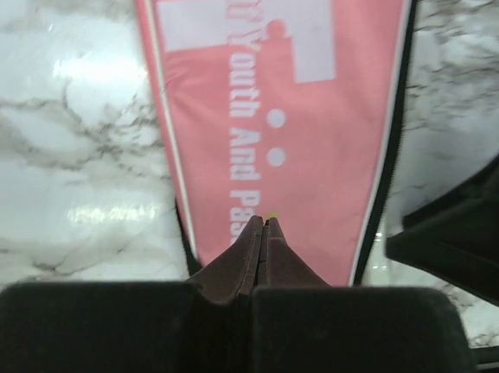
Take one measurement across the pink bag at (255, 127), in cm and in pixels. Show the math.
Physical span ≈ 16.3 cm
Edge pixels: (161, 127), (399, 127)
Apparent span = 399 − 161 = 238 px
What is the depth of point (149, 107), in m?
0.220
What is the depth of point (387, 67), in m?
0.226
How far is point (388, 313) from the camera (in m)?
0.032
